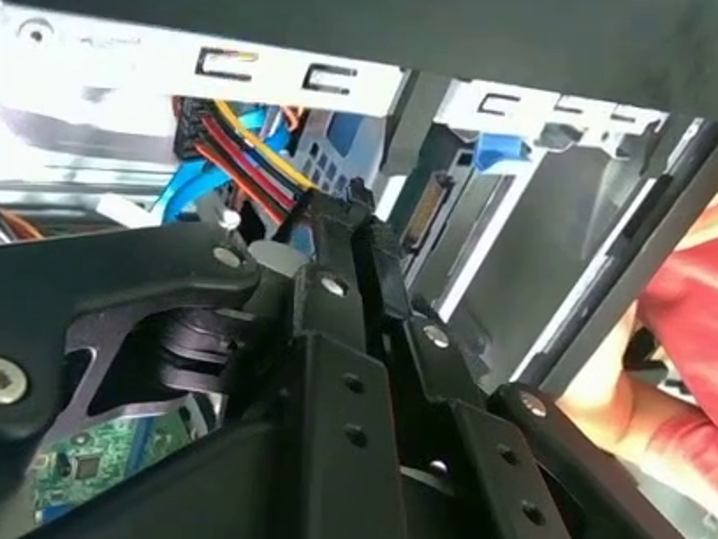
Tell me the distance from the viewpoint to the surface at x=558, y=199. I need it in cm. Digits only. 26.4
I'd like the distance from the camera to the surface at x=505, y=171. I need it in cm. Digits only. 19.2
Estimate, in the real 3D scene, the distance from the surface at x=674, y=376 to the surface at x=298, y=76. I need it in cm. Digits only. 95.7
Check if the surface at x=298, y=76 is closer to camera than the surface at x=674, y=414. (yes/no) yes
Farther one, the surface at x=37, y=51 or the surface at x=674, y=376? surface at x=674, y=376
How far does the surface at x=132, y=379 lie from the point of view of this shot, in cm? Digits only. 10.2
